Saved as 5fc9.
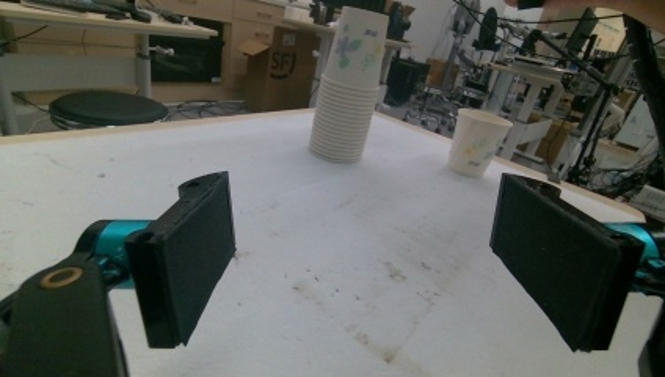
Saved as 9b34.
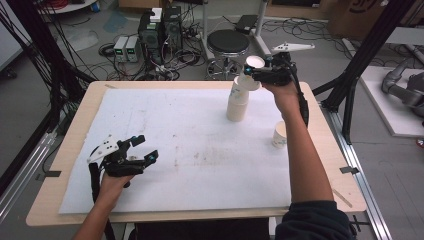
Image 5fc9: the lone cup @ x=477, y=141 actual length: 97 millimeters
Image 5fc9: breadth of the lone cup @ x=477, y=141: 59 millimeters
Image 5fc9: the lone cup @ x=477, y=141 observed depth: 452 millimeters
